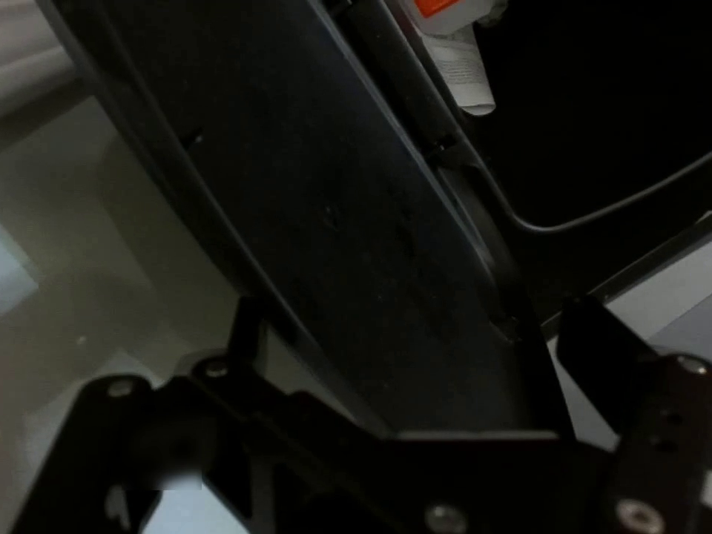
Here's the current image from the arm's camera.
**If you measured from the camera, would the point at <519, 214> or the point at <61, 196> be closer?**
the point at <61, 196>

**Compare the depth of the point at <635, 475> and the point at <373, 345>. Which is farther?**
the point at <373, 345>

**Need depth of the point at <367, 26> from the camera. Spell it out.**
thirty-eight centimetres

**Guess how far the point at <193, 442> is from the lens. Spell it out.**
eleven centimetres

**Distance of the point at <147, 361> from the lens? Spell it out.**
twenty-three centimetres

